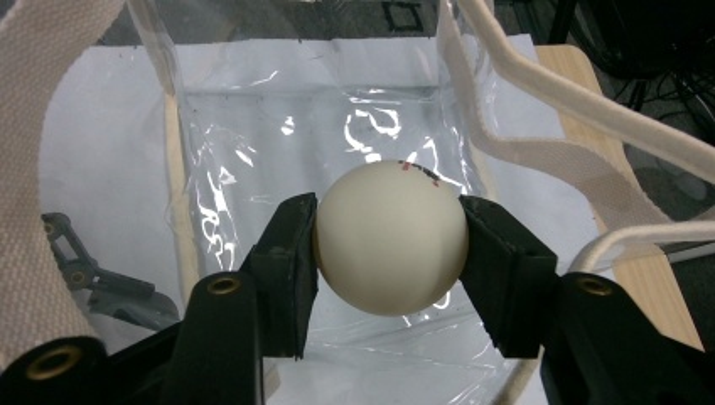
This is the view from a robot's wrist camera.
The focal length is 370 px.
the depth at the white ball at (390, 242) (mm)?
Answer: 77 mm
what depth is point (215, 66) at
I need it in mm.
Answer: 287 mm
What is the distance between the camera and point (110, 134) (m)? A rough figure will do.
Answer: 0.26 m
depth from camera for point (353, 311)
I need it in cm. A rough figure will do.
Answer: 27 cm
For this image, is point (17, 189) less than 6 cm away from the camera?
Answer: no
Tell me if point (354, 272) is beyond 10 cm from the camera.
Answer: no
